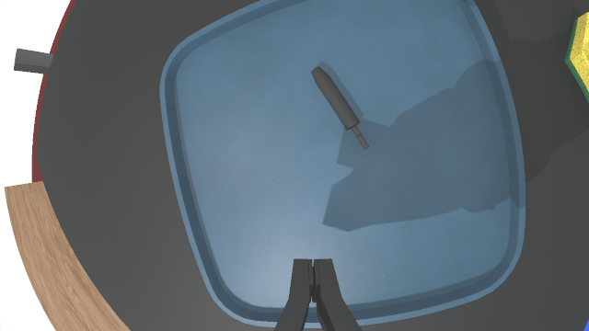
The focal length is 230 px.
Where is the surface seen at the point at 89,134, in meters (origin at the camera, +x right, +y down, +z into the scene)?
(-0.264, -0.040, 0.206)

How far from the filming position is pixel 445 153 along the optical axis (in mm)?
110

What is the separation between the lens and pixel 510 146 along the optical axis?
92 millimetres

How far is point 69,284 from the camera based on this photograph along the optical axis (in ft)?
0.875

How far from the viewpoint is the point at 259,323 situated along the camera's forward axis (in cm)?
14.0

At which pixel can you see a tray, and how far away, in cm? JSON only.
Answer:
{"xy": [315, 175], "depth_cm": 13.1}

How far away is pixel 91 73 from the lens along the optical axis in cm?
20.2

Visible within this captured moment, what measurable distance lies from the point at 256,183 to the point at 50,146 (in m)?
0.510

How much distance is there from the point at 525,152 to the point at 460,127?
5.9 centimetres

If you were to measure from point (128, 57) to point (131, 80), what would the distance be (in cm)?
3.2

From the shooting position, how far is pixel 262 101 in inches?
5.35

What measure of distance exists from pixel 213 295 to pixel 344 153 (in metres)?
0.144

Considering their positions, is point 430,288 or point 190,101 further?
point 190,101

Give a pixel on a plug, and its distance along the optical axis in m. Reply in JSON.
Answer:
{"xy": [338, 103], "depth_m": 0.116}

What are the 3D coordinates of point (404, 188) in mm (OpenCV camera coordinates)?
(62, 13, 118)

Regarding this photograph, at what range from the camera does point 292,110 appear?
5.18 inches

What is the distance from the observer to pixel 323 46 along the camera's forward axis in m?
0.123

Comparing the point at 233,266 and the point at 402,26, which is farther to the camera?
the point at 233,266
